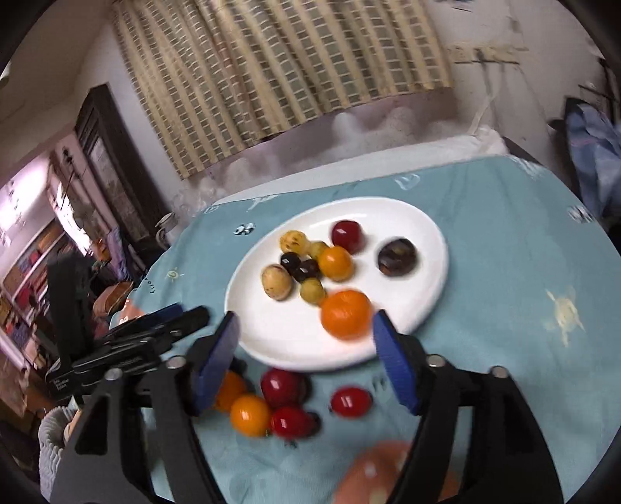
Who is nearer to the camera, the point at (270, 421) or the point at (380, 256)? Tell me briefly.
The point at (270, 421), it seems.

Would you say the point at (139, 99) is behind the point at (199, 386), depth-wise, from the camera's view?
Yep

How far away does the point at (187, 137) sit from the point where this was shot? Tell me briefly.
103 cm, roughly.

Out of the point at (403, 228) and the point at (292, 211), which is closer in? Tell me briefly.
The point at (403, 228), I think.

